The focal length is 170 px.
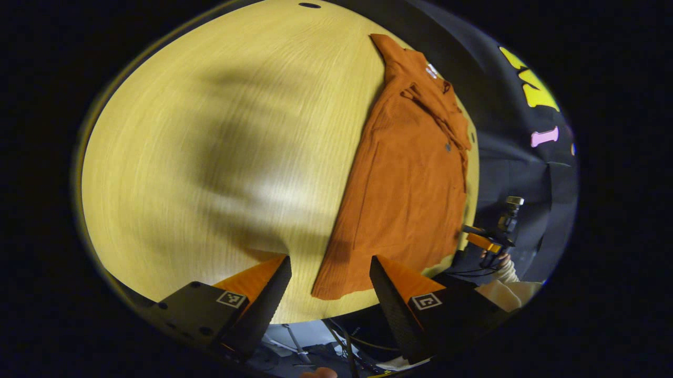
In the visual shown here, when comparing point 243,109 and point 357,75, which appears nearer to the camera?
point 243,109

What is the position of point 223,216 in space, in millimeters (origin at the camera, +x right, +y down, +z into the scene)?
(-88, 21, 112)

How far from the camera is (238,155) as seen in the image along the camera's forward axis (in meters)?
0.112

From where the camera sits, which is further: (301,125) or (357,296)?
(357,296)

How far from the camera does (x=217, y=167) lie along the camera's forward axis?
104mm

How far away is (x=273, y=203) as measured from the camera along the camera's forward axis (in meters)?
0.134

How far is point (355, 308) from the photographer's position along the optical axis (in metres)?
0.229

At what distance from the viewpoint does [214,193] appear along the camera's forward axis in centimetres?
10.6

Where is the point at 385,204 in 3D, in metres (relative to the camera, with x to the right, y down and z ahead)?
(0.065, 0.017, 0.204)

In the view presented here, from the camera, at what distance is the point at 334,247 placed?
17.2 centimetres

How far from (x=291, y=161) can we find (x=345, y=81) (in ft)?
0.401

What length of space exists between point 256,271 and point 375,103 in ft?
0.751

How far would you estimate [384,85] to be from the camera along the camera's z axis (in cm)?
18.0

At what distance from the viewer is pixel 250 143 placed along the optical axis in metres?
0.115

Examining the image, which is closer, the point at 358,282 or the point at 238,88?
the point at 238,88

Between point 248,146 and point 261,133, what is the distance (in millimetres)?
15

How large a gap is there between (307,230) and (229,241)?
73mm

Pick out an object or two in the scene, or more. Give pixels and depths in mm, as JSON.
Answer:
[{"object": "table", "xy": [210, 157], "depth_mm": 100}]
